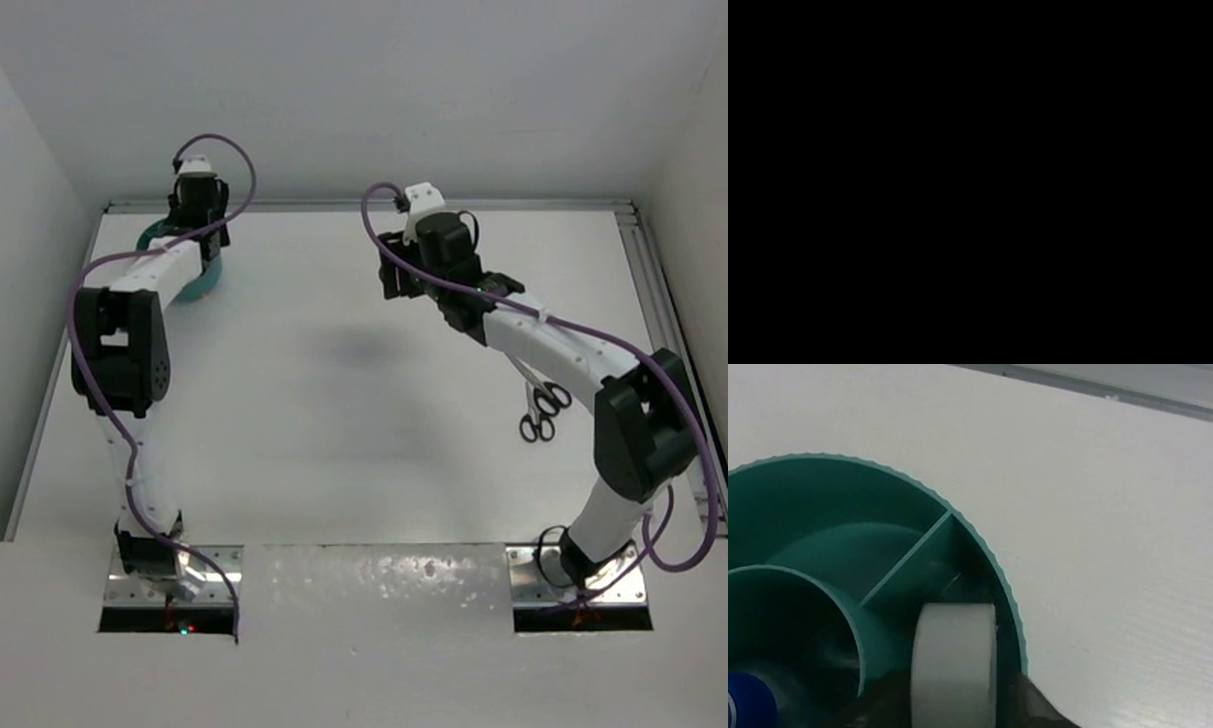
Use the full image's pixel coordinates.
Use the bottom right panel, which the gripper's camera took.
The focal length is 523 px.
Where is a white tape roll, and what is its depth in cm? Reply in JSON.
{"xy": [955, 691], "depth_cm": 13.9}
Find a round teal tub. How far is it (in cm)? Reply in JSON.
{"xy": [813, 492], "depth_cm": 18.6}
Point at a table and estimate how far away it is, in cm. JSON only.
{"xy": [1185, 539], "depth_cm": 25.0}
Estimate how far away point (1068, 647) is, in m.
0.249
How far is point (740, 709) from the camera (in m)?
0.128
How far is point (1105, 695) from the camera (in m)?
0.245
